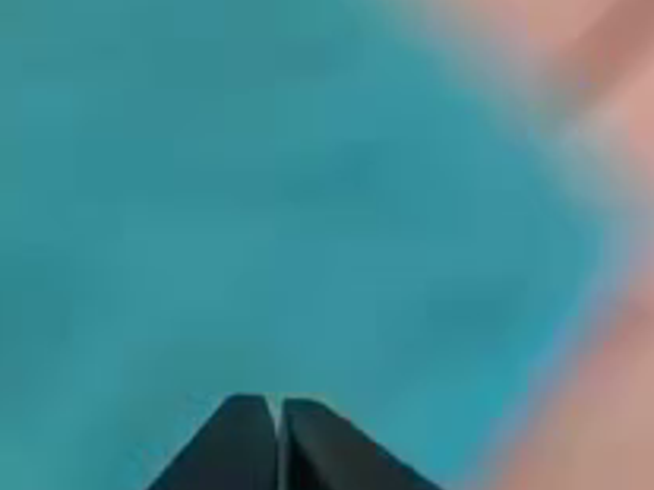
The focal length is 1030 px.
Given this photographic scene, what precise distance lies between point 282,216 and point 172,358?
0.03 metres

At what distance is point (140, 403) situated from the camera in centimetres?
15.2

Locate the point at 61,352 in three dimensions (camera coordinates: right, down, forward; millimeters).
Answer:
(-40, 16, 148)

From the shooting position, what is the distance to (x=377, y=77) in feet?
0.58

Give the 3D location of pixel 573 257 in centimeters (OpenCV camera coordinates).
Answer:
(4.2, 0.2, 18.7)

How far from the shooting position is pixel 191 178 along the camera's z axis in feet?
0.53

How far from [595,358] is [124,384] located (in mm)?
84

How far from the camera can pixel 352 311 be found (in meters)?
0.17

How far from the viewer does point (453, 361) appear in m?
0.17

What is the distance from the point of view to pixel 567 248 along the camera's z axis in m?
0.19

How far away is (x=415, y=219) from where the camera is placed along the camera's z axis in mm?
175

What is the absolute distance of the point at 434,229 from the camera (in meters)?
0.18

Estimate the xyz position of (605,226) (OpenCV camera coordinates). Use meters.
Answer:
(0.048, -0.003, 0.191)

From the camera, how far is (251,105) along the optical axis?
166mm
